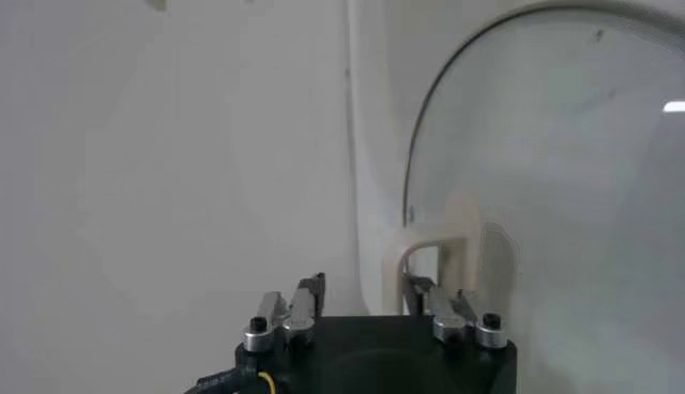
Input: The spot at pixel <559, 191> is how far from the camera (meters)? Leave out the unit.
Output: 0.156
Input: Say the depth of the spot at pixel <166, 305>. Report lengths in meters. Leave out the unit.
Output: 0.557
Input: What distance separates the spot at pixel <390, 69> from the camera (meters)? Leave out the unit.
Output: 0.350
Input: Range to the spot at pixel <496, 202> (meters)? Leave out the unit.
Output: 0.207
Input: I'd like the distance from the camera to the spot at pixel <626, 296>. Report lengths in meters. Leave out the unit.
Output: 0.130
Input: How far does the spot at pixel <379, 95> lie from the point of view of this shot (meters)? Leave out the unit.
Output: 0.394
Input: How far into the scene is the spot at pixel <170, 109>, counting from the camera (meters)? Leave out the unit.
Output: 0.488
